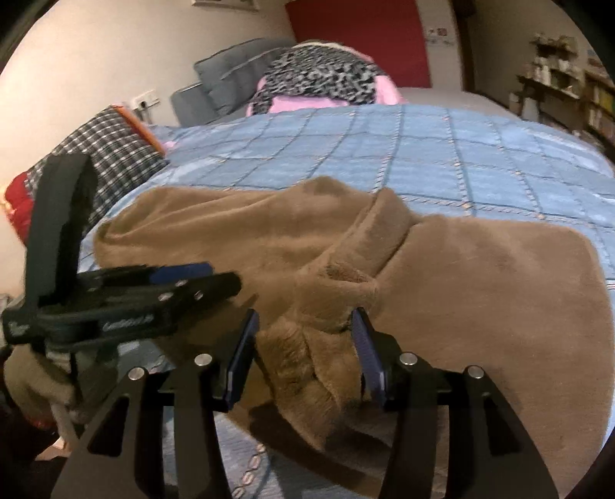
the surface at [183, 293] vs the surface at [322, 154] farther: The surface at [322, 154].
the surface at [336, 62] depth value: 82.6 centimeters.
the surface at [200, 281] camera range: 14.6 centimeters.
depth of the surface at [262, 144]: 55.5 centimeters.
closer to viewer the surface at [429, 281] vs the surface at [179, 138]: The surface at [429, 281].
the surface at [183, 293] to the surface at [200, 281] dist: 1.9 centimeters.
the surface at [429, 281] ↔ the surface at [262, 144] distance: 55.2 centimeters.
